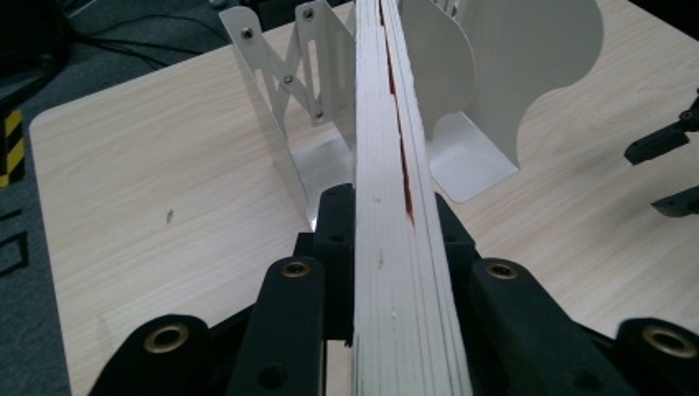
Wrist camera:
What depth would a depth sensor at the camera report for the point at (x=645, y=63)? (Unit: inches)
18.0 inches.
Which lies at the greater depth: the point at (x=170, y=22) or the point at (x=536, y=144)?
The point at (x=170, y=22).
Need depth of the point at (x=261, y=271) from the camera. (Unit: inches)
12.9 inches.
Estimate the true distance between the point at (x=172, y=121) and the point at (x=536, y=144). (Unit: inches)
16.4 inches.
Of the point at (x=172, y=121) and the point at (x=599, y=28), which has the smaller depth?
The point at (x=599, y=28).
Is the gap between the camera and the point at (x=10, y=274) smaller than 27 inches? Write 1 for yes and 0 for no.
0
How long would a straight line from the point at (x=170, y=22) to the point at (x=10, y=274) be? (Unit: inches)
44.4 inches.
